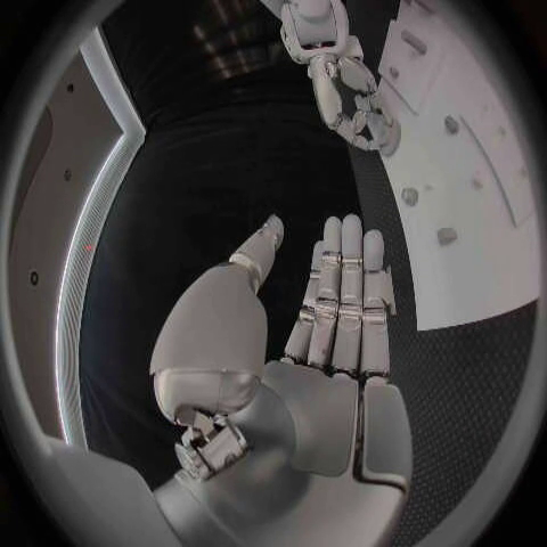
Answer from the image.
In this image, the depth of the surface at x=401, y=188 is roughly 7.0 inches.
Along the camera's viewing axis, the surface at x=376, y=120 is 8.6 inches out.
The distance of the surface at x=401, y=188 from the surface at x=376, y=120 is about 6.0 inches.
